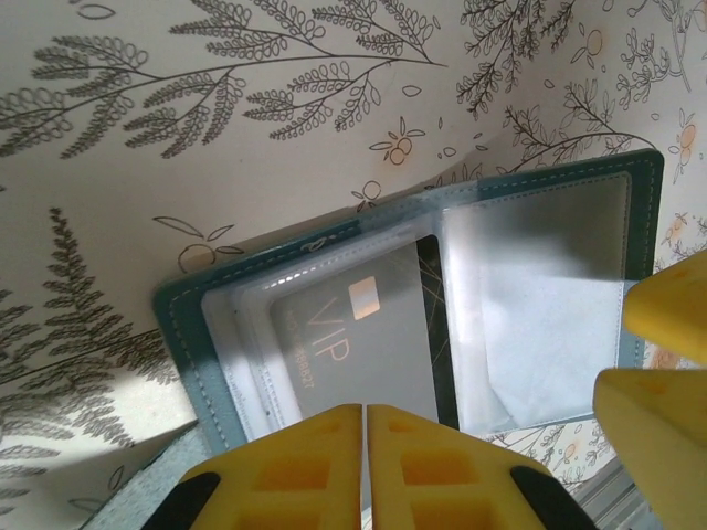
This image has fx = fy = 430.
- Using depth, how far is pixel [358, 476] from pixel [605, 512] in cm? A rough figure will do.
= 31
- Quick one: depth of pixel [65, 172] in cm? A rough figure will do.
= 9
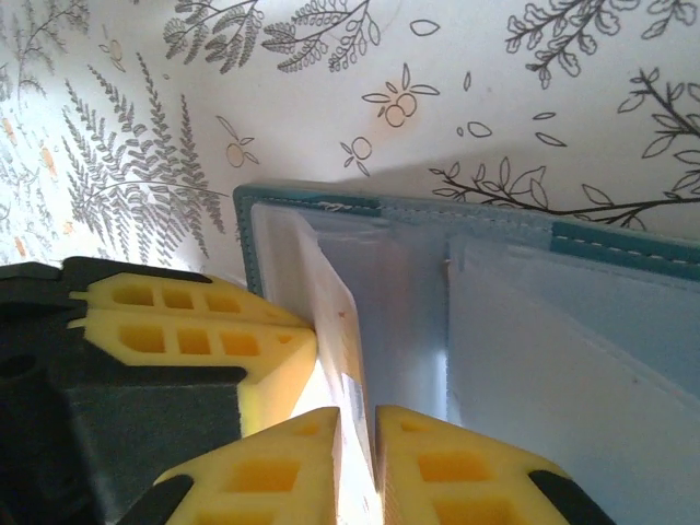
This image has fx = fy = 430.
- Using depth, how far is pixel [13, 205] from pixel [165, 23] in cm? A rough figure will do.
= 29
- Quick one: depth of pixel [662, 113] in cm? A rough figure will do.
= 7
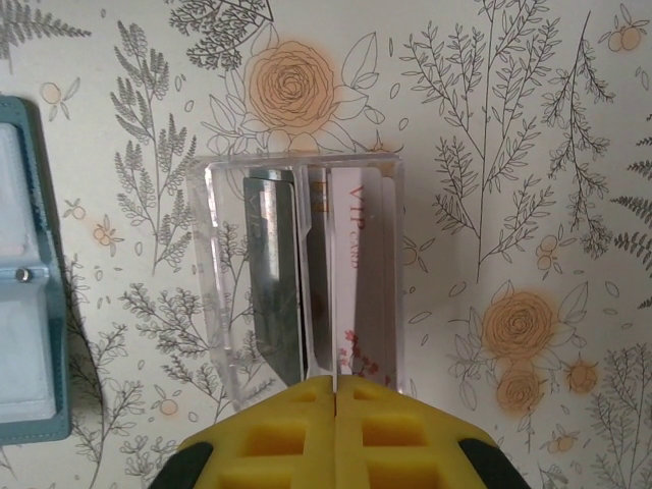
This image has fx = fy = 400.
- Using depth, how far is pixel [343, 413] from pixel [16, 242] in cm? A rough figure will do.
= 18
- Quick one: depth of pixel [16, 242] in cm? A rough figure will do.
= 17
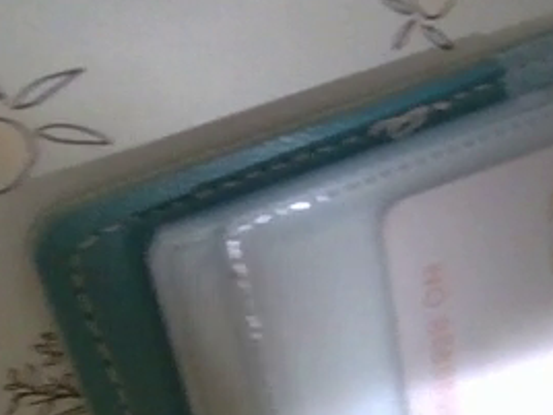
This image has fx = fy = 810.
- Using depth, how far is pixel [77, 48] from pixel [333, 397] in cm? A rough figure will do.
= 5
- Quick one: depth of pixel [473, 155] in cm? A rough figure will do.
= 9
